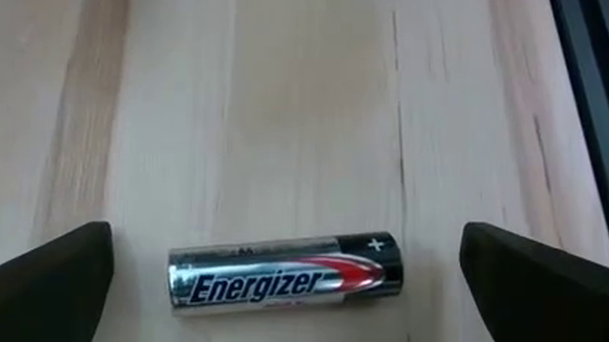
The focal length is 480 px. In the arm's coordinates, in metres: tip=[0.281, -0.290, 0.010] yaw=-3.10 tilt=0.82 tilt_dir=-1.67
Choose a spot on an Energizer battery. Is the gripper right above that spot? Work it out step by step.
Energizer battery: pixel (344, 268)
Going straight down, the gripper lands at: (283, 247)
Error right in the image ≈ 0.012 m
Error up in the image ≈ -0.005 m
Image right, in the arm's axes = (cos(yaw), sin(yaw)) = (cos(-3.10), sin(-3.10)) = (-0.999, -0.042)
Image up, in the arm's axes = (-sin(yaw), cos(yaw)) = (0.042, -0.999)
Move = error right × image right + error up × image up = 0.012 × (-0.999, -0.042) + (-0.005) × (0.042, -0.999) = (-0.012, 0.004) m
New position = tip + move = (0.281, -0.290) + (-0.012, 0.004) = (0.269, -0.286) m
Distance to move = √((-0.012)² + 0.004²) = 0.013 m
Lined up (within 0.02 m)? 0.013 < 0.02, so yes
